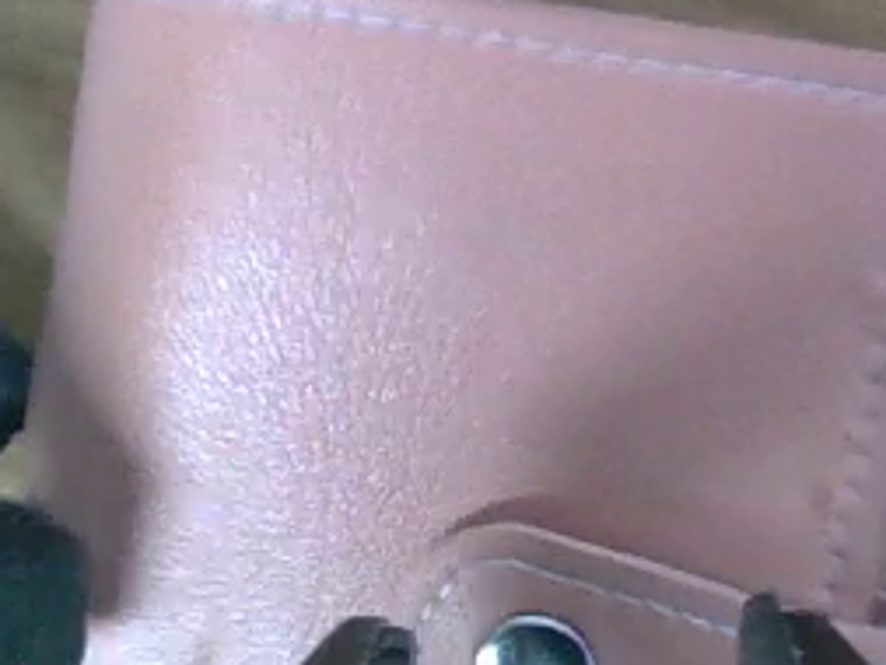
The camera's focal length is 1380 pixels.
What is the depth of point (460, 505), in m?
0.110
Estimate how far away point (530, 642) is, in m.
0.108
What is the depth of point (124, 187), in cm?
11.4
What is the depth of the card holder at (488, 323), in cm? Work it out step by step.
Actual size ≈ 7.3 cm
Edge pixels: (37, 462), (879, 589)
Size in pixels = √((879 - 37)² + (589 - 462)²) = 852 px
Distance = focal length · actual size / size in pixels = 1380 · 7.3 / 852 = 11.8 cm
